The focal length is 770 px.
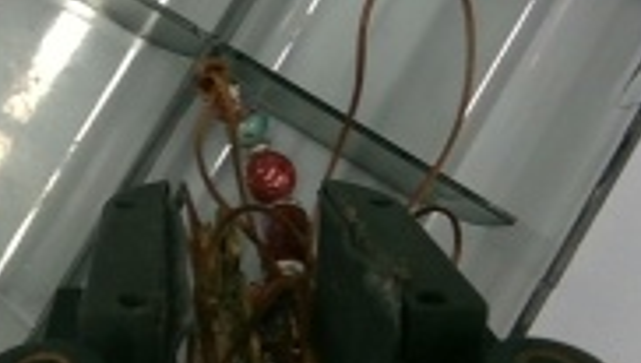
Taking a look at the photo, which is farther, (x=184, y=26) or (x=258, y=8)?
(x=258, y=8)

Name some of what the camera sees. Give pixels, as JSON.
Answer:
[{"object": "beaded cord necklace", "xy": [258, 297]}]

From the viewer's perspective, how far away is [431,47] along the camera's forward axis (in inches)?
6.35

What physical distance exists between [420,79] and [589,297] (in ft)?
0.186

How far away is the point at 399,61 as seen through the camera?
0.525 ft

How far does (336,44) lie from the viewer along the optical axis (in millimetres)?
157

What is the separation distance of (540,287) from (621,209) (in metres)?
0.058

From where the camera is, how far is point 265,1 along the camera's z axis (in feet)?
0.507

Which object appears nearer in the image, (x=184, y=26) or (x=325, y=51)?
(x=184, y=26)

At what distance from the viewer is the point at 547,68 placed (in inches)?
6.57

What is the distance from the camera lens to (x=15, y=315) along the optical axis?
0.141m

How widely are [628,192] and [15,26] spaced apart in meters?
0.130

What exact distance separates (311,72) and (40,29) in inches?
2.18

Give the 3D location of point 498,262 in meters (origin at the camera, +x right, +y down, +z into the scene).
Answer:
(0.034, 0.016, 0.160)

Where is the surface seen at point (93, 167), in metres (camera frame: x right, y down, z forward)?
(-0.046, -0.003, 0.149)

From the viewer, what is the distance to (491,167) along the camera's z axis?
164 mm

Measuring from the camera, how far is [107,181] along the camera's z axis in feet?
0.491
